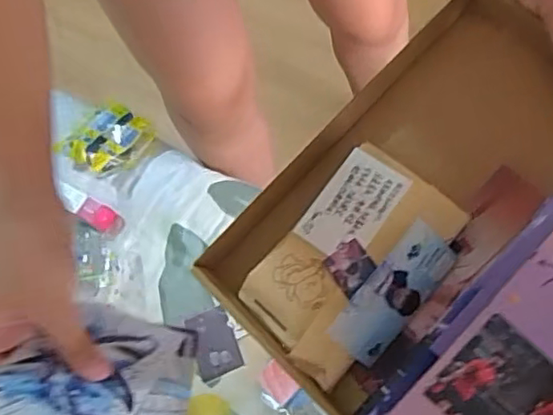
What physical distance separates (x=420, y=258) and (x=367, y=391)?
10.2 cm

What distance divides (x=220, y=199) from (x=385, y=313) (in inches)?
18.56

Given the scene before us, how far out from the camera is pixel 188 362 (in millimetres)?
454

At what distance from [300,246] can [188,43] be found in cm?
34.3

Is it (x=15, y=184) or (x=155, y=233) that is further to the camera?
(x=155, y=233)

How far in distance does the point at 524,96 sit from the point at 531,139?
35mm

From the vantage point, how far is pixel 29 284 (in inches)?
15.36

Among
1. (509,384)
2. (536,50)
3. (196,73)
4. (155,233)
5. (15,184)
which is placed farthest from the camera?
(155,233)

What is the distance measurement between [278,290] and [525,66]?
0.834 feet

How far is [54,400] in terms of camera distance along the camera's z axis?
394 millimetres

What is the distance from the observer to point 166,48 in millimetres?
680

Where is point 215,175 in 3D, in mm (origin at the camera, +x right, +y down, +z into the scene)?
(-83, -46, 868)

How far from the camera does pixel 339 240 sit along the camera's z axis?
1.392 ft

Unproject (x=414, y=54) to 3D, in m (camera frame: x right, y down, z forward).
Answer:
(0.111, -0.123, 0.469)

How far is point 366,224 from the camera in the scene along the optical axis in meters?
0.42

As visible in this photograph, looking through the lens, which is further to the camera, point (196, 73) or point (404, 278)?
point (196, 73)

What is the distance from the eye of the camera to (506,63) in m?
0.45

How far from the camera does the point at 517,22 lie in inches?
17.58

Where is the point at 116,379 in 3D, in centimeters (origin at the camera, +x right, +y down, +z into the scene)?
(-10.7, 11.7, 42.5)

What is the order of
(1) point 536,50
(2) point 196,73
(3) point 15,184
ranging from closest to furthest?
(3) point 15,184 → (1) point 536,50 → (2) point 196,73

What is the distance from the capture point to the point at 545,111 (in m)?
0.43

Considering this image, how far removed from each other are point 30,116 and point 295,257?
0.20 metres

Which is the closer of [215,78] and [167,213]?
[215,78]
